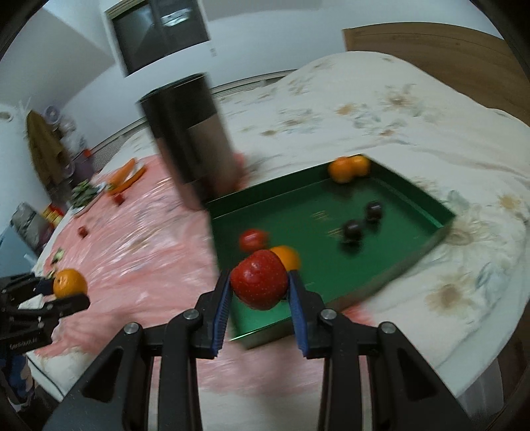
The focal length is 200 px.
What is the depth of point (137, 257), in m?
0.292
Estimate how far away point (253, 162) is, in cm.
43.8
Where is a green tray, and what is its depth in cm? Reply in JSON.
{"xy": [302, 208], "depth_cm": 29.7}
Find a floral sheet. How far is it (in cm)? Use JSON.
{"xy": [372, 103], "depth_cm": 50.0}
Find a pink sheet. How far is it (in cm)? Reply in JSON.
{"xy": [146, 259], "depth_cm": 28.3}
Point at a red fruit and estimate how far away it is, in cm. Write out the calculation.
Position in the image: (260, 281)
Edge pixels: (239, 299), (281, 263)
Span in the image = sqrt((281 - 239)^2 + (299 - 263)^2) = 55 px
True span: about 2.9 cm
Distance = focal length * true span / span in the image = 200 * 2.9 / 55 = 10.5 cm
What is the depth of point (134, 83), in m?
1.402
